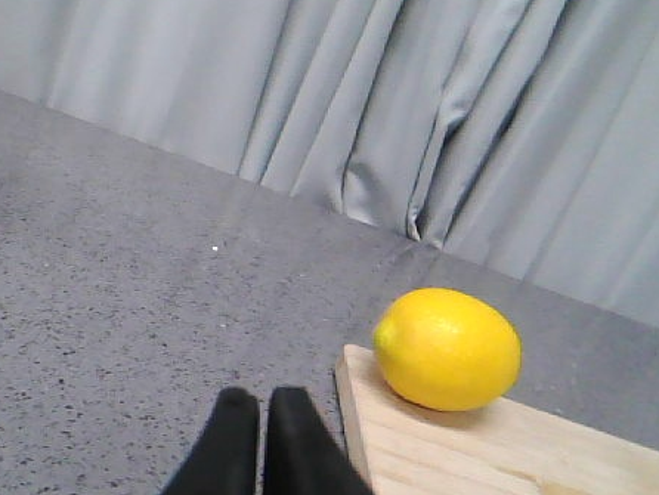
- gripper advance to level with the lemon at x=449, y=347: 9 in
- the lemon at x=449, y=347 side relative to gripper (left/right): right
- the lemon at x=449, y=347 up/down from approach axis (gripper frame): 4 in down
